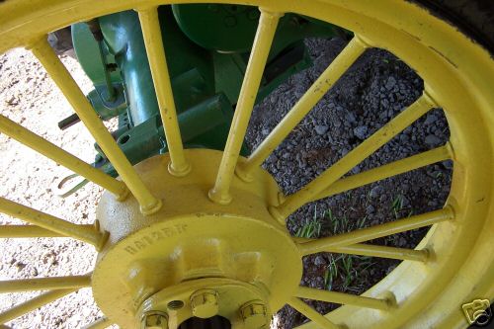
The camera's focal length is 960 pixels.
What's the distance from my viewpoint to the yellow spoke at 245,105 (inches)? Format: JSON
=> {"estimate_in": 48.8}
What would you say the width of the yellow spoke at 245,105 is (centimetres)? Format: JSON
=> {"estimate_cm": 2.1}
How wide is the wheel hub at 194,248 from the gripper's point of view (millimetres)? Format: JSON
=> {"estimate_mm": 260}
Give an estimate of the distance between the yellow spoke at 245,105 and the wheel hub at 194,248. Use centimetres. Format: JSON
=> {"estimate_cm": 20.7}
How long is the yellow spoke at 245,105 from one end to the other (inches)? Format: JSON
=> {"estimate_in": 10.0}
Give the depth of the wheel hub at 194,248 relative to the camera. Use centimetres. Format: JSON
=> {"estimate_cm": 128.7}
